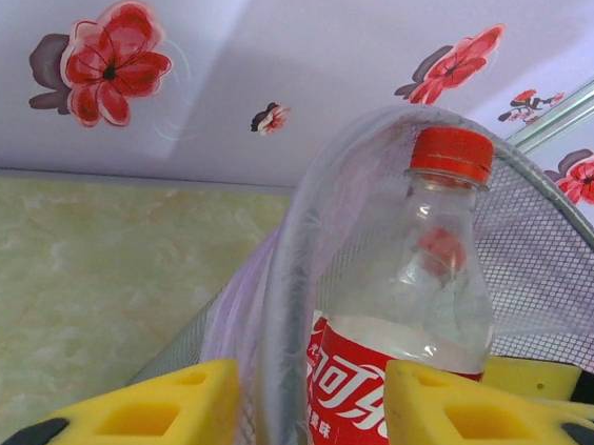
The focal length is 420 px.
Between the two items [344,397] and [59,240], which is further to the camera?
[59,240]

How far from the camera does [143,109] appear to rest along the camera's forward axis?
34.7 cm

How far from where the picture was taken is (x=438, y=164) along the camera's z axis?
15.5 centimetres

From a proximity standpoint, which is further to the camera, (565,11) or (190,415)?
(565,11)

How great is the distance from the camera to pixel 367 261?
0.543 ft

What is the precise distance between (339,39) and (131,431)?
34.4 centimetres

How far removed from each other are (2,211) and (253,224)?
0.23 metres

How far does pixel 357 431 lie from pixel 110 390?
22.0 cm

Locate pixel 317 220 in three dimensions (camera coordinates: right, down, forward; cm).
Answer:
(0.5, 0.0, 9.8)

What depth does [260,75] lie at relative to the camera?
35.7cm

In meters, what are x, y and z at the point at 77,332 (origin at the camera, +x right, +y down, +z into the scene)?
(-0.164, 0.083, 0.310)

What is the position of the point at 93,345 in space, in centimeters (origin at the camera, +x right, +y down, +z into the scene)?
(-15.3, 9.3, 31.2)

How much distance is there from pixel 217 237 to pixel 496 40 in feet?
1.15

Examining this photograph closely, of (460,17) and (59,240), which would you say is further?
(460,17)

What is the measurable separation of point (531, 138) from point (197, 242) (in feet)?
1.79

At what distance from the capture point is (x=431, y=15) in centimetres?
35.7

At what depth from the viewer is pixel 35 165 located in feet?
1.18

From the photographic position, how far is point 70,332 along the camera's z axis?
30.7cm

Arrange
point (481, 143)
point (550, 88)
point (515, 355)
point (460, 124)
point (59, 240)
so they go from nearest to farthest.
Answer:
point (481, 143)
point (460, 124)
point (515, 355)
point (59, 240)
point (550, 88)

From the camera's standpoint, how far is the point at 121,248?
36.2 centimetres

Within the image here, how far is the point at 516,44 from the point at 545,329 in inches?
12.97

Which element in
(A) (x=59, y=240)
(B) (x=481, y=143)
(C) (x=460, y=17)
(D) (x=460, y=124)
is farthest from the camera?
(C) (x=460, y=17)

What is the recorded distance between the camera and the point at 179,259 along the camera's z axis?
0.39 meters
